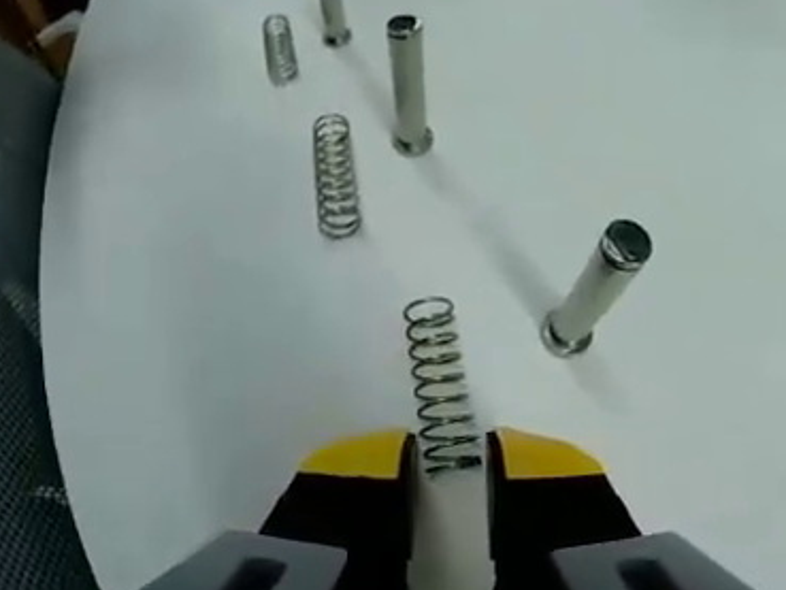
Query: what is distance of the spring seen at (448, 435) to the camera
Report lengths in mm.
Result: 121 millimeters
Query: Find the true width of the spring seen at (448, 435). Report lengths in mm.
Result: 15 millimeters
